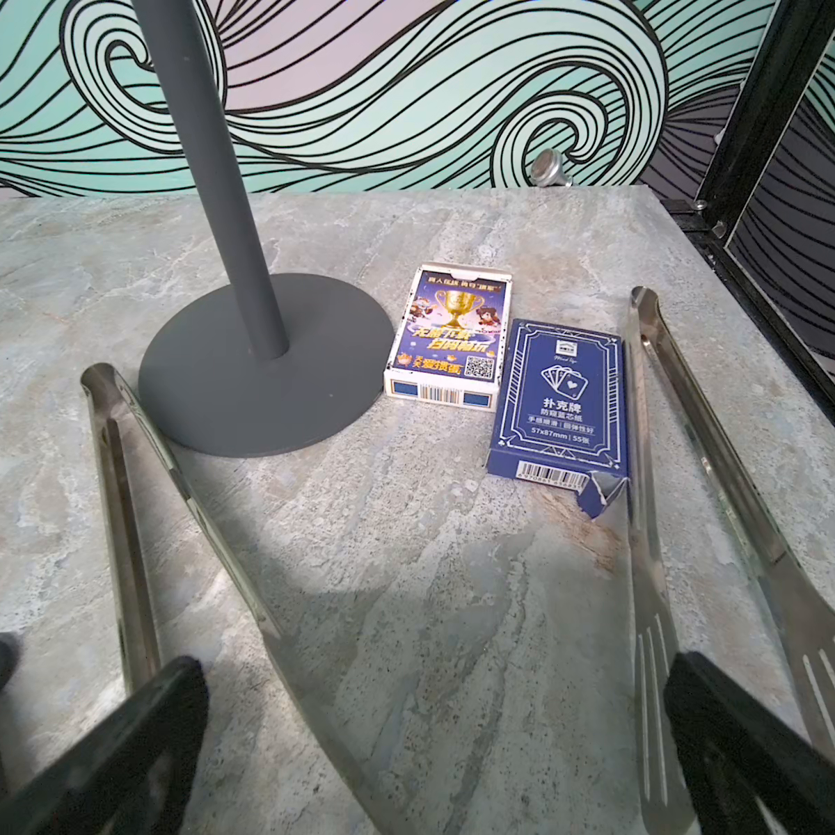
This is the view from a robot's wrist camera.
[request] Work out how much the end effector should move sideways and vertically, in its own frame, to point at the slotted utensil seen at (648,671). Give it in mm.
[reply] right: 77, down: 62
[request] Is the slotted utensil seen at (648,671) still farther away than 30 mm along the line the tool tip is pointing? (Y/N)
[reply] Y
